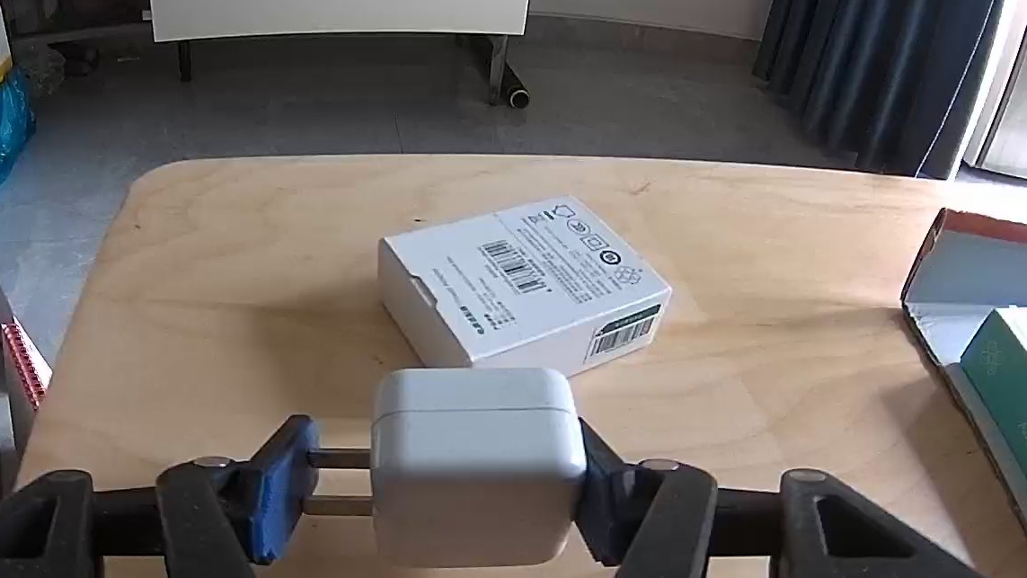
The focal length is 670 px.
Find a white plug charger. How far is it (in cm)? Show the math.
Pixel: (473, 466)
Endpoints: (369, 469), (586, 467)
Apparent span = √((586 − 369)² + (469 − 467)²) = 217 px
Real span ≈ 3.8 cm
Distance = focal length × real span ÷ apparent span = 670 × 3.8 ÷ 217 = 11.7 cm
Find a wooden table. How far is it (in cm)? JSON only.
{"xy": [226, 331], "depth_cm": 22.5}
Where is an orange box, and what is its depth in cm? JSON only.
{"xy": [981, 241], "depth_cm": 22.8}
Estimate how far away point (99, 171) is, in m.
0.99
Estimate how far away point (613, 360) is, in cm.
22.5
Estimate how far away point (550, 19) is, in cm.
147.0
